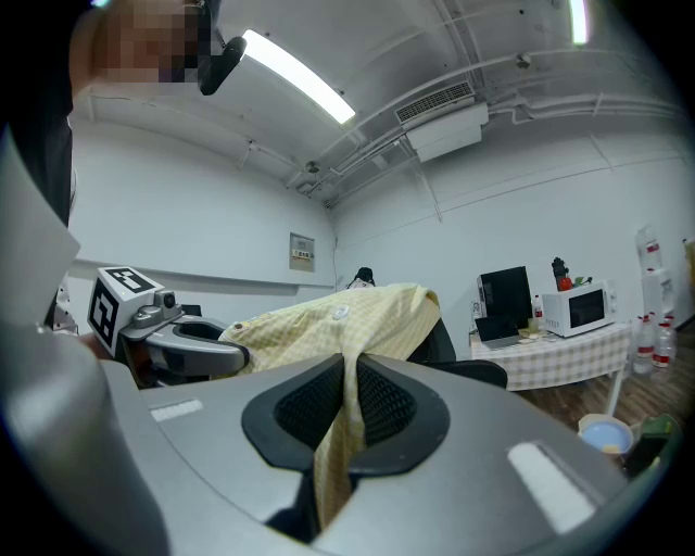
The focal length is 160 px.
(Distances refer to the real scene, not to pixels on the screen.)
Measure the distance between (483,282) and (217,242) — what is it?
2656 millimetres

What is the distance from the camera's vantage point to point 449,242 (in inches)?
70.84

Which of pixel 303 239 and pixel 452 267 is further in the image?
pixel 303 239

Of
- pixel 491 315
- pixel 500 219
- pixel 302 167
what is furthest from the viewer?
pixel 302 167

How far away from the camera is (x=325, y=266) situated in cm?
279.1

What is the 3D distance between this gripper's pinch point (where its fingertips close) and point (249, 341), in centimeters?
11.0

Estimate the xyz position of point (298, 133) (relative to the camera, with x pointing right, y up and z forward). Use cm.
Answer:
(-67.4, 182.7, 168.5)

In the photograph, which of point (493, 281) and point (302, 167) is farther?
point (302, 167)

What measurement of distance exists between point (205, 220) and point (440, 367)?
226.9 cm

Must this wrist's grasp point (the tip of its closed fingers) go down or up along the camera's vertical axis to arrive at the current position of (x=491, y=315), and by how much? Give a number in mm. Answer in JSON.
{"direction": "down", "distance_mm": 282}

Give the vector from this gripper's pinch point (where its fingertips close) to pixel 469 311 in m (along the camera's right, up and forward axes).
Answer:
(1.352, -0.363, 1.487)

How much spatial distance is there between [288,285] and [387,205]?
190.2 centimetres

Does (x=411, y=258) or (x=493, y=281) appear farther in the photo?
(x=411, y=258)

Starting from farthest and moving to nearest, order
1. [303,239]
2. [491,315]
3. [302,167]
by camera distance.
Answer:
[303,239] > [302,167] > [491,315]

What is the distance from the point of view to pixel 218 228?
1.56 m

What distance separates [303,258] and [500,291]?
2418 millimetres

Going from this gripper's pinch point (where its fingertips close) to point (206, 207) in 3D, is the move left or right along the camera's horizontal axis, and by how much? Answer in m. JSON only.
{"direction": "left", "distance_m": 1.637}

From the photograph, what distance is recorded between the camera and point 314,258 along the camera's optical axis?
263.3 cm

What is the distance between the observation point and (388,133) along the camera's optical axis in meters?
1.67

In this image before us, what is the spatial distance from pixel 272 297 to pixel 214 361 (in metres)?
2.16

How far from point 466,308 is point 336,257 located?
2.21 meters

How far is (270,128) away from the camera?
60.28 inches

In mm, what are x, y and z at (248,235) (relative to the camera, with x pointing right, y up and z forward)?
(-1278, 490, 1839)

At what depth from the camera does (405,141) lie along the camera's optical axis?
184.4 cm

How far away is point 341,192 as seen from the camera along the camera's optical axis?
2.88m

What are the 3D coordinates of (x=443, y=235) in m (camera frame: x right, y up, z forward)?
(1.155, 0.485, 1.848)

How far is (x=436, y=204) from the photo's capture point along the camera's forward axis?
1895 millimetres
